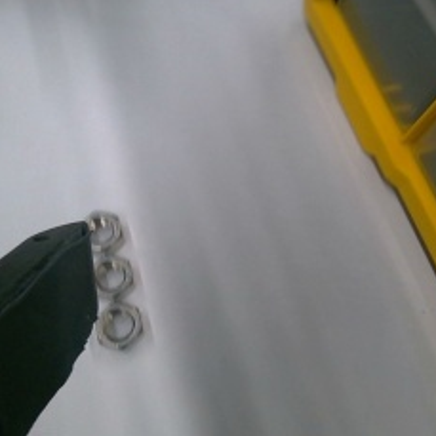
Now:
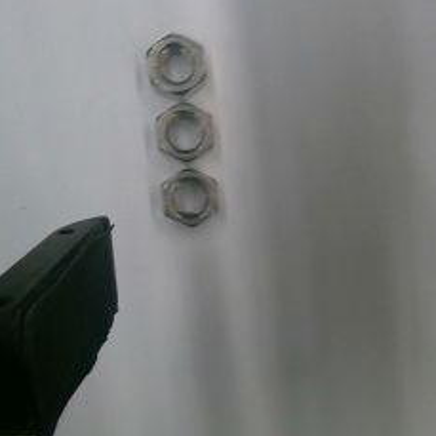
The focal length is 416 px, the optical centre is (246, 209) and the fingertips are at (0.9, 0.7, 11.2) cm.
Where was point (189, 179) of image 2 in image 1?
[117, 311]
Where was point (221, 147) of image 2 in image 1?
[142, 284]
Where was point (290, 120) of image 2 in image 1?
[194, 257]
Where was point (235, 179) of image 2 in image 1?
[156, 307]
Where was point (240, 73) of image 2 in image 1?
[151, 230]
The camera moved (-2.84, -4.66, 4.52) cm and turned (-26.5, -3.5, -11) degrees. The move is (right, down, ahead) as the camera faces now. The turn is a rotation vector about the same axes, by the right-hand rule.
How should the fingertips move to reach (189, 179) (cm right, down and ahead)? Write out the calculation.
In image 1: (117, 311)
Lens distortion: small
Without the rotation = (117, 311) rotated by (26.5, 3.5, 11) degrees = (145, 92)
Disparity in y = 92 − 179 = -87 px
Pixels from centre = 92 − 209 = -117 px
Depth = (focal length × move down − pixels from centre × move ahead) ÷ disparity = (416 × (-4.66) − (-117) × 4.52) ÷ (-87) = (-1938.56 − (-528.84)) ÷ (-87) = -1409.72 ÷ (-87) = 16.2 cm
Right of the camera = (x − centre x) × depth ÷ focal length = (189 − 246) × 16.2 ÷ 416 = -2.2 cm
Down from the camera = (y − centre y) × depth ÷ focal length = (179 − 209) × 16.2 ÷ 416 = -1.2 cm
From the fingertips = (right, down, depth) − fingertips = (-2.2, -1.2, 16.2) − (0.9, 0.7, 11.2) = (-3.1, -1.9, 5.0) cm
Between the fingers? no
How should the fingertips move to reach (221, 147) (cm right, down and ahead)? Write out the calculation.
In image 1: (142, 284)
Lens distortion: small
Without the rotation = (142, 284) rotated by (26.5, 3.5, 11) degrees = (172, 69)
Disparity in y = 69 − 147 = -78 px
Pixels from centre = 69 − 209 = -140 px
Depth = (focal length × move down − pixels from centre × move ahead) ÷ disparity = (416 × (-4.66) − (-140) × 4.52) ÷ (-78) = (-1938.56 − (-632.8)) ÷ (-78) = -1305.76 ÷ (-78) = 16.7 cm
Right of the camera = (x − centre x) × depth ÷ focal length = (221 − 246) × 16.7 ÷ 416 = -1.0 cm
Down from the camera = (y − centre y) × depth ÷ focal length = (147 − 209) × 16.7 ÷ 416 = -2.5 cm
From the fingertips = (right, down, depth) − fingertips = (-1.0, -2.5, 16.7) − (0.9, 0.7, 11.2) = (-1.9, -3.2, 5.5) cm
Between the fingers? no
